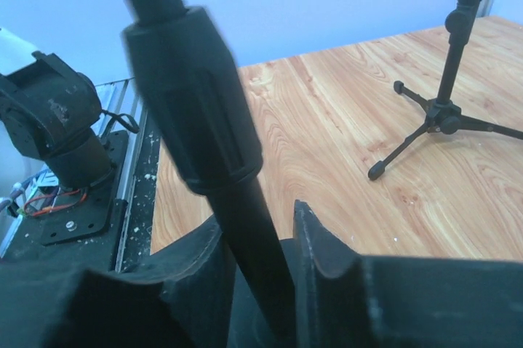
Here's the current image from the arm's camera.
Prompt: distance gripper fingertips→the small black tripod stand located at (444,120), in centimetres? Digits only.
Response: 30

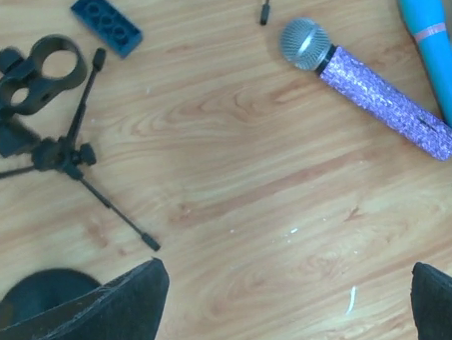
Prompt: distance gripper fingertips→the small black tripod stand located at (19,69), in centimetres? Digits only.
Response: 22

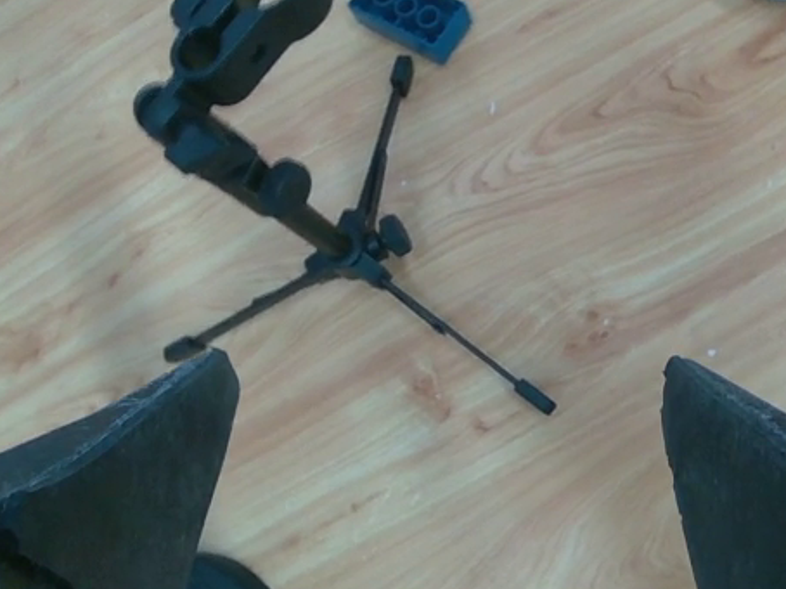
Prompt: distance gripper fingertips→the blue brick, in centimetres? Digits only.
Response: 33

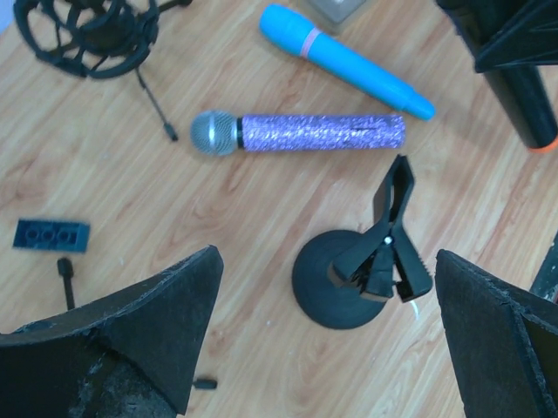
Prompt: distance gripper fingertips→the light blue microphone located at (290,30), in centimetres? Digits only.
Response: 37

